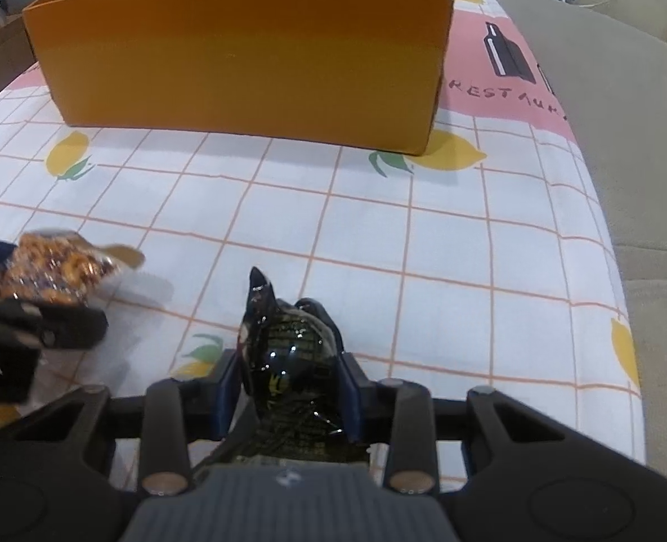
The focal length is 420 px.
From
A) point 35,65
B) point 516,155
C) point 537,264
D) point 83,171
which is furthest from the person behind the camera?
point 35,65

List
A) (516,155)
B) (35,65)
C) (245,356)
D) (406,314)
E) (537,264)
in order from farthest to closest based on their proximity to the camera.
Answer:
(35,65) > (516,155) > (537,264) > (406,314) > (245,356)

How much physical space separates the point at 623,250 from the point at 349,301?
8.24 inches

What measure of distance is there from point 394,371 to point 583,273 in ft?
0.437

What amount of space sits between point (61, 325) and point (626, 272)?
0.321 metres

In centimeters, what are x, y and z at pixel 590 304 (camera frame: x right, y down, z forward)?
(14.6, 1.9, 20.6)

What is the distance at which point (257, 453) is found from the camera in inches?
4.60

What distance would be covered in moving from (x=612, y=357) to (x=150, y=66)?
1.074 ft

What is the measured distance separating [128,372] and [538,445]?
17.2 centimetres

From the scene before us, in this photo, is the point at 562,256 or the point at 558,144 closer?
the point at 562,256

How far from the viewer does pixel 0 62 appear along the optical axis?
1.070m

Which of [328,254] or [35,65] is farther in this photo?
[35,65]

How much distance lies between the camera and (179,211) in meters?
0.234

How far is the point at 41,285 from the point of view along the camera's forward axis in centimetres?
14.3

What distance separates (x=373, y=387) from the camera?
3.92 inches

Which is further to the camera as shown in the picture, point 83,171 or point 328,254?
point 83,171

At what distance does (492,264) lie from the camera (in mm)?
220

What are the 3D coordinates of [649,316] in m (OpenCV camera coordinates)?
(0.212, 0.030, 0.221)

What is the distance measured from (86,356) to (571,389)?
9.29 inches

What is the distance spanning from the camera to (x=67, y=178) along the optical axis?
25.0cm

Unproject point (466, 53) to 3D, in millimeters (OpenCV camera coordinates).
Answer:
(143, -223, 381)

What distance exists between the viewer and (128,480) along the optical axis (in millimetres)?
144

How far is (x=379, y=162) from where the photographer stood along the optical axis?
0.868 feet
